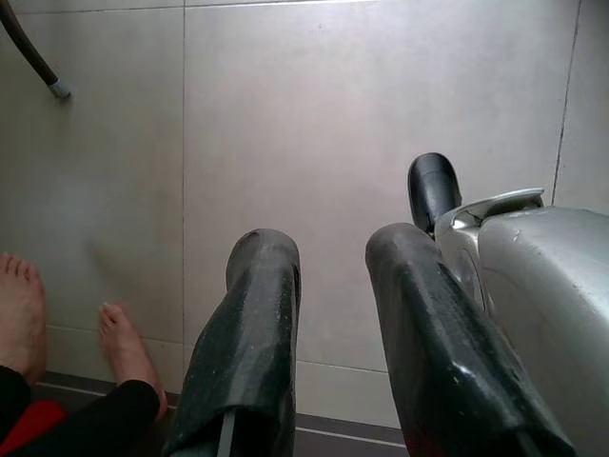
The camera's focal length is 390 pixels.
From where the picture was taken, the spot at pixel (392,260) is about 80 millimeters away.
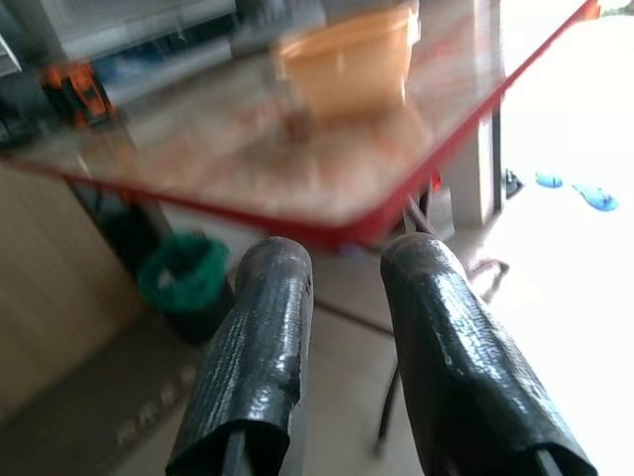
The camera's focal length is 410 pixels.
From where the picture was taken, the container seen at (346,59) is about 305 millimeters away.
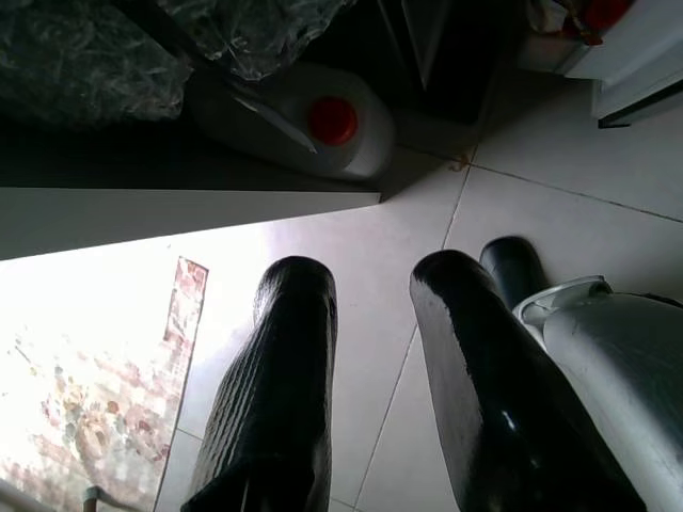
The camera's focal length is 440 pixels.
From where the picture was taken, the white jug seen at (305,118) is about 374 millimeters away.
